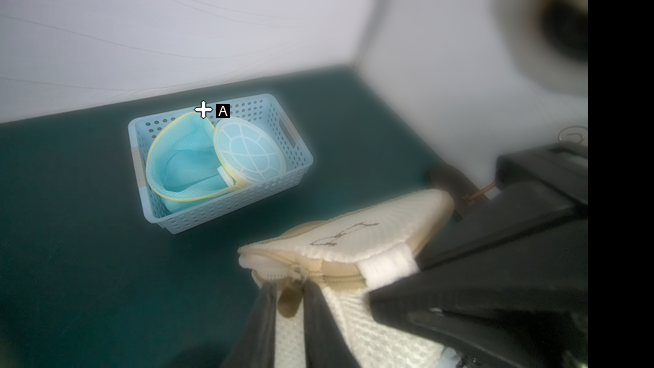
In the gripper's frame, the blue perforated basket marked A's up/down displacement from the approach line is 1 centimeter up.
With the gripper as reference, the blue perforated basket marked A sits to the left.
